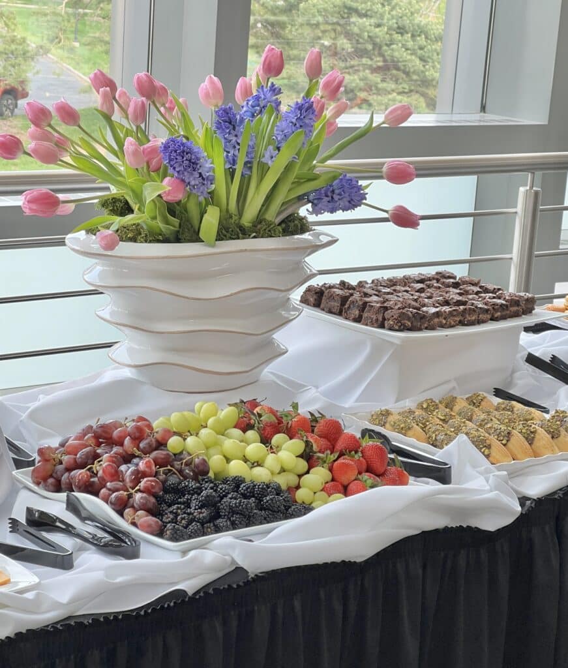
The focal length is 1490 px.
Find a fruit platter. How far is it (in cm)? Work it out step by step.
Location: (210, 469)
Edge pixels: (13, 474), (398, 464)
Apparent size = sqrt((398 - 13)**2 + (474 - 464)**2) = 385 px
Actual size ~ 47.1 cm
Depth = focal length * actual size / apparent size = 1490 * 47.1 / 385 = 182.3 cm
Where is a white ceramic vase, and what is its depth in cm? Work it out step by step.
Location: (199, 306)
Edge pixels: (97, 314), (315, 274)
Apparent size = sqrt((315 - 97)**2 + (314 - 274)**2) = 222 px
Actual size ~ 31.1 cm
Depth = focal length * actual size / apparent size = 1490 * 31.1 / 222 = 208.7 cm
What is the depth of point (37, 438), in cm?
202.5
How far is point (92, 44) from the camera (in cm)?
377.5
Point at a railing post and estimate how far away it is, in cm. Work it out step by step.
Location: (524, 238)
Edge pixels: (519, 291), (531, 173)
Apparent size = sqrt((531 - 519)**2 + (291 - 173)**2) = 119 px
Actual size ~ 24.9 cm
Depth = focal length * actual size / apparent size = 1490 * 24.9 / 119 = 311.8 cm
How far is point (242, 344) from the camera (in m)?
2.139
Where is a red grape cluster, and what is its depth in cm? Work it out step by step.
Location: (118, 468)
Edge pixels: (36, 461), (206, 474)
Apparent size = sqrt((206 - 36)**2 + (474 - 461)**2) = 170 px
Actual size ~ 20.6 cm
Depth = focal length * actual size / apparent size = 1490 * 20.6 / 170 = 180.6 cm
